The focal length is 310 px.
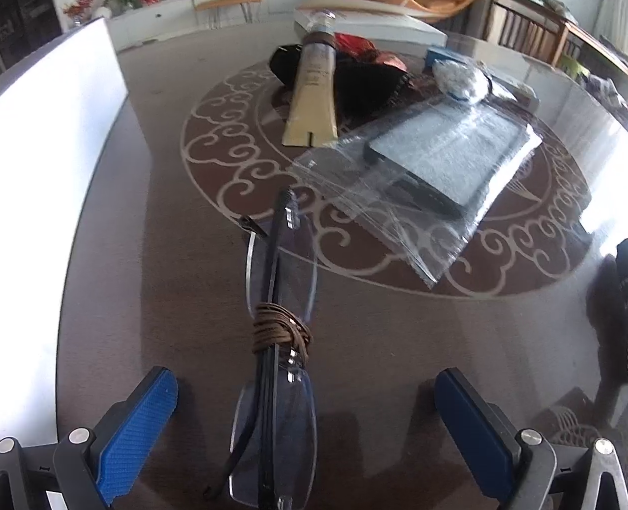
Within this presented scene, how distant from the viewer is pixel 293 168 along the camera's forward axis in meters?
0.178

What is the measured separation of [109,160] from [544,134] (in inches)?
15.98

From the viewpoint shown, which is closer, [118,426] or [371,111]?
[118,426]

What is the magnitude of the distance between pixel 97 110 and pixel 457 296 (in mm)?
289

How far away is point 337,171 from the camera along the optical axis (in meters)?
0.176

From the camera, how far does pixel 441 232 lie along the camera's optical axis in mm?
155

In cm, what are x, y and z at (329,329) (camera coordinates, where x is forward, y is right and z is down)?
(12.4, 0.6, 3.0)

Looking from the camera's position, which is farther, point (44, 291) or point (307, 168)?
point (307, 168)

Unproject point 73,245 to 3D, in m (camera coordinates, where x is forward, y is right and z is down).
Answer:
(0.146, -0.145, -0.009)

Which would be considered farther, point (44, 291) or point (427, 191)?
point (427, 191)

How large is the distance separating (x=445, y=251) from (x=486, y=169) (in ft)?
0.243

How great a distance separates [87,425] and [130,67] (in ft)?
1.441

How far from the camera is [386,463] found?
0.309ft

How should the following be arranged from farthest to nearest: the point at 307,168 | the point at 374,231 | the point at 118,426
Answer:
the point at 307,168
the point at 374,231
the point at 118,426

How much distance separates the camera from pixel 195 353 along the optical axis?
11.6 centimetres

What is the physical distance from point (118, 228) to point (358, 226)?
0.441 feet

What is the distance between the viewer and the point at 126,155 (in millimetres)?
192

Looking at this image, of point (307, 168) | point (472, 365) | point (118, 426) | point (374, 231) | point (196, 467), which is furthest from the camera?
point (307, 168)

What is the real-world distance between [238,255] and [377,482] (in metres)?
0.116

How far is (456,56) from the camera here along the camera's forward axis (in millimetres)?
279

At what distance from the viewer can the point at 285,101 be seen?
0.227m

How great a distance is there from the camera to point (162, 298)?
130mm

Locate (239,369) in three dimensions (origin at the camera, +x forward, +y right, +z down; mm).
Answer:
(114, -29, 45)
